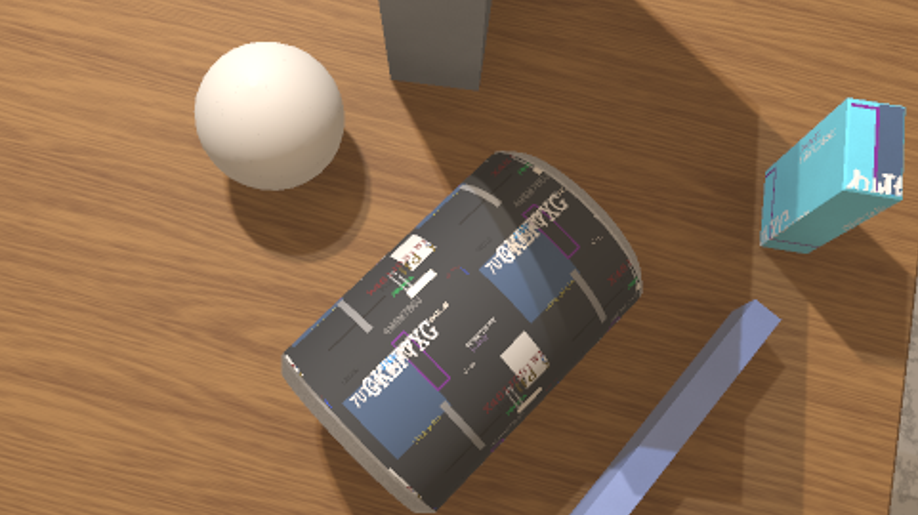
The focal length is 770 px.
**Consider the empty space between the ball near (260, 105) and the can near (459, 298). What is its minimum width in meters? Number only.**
0.047

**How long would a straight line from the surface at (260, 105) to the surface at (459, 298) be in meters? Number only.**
0.102

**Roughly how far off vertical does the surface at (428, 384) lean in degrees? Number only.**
76

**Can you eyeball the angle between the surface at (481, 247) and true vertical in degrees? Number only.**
74

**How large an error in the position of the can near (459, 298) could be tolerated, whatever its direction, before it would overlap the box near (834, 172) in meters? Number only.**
0.065

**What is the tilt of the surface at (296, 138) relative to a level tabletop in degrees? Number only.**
51

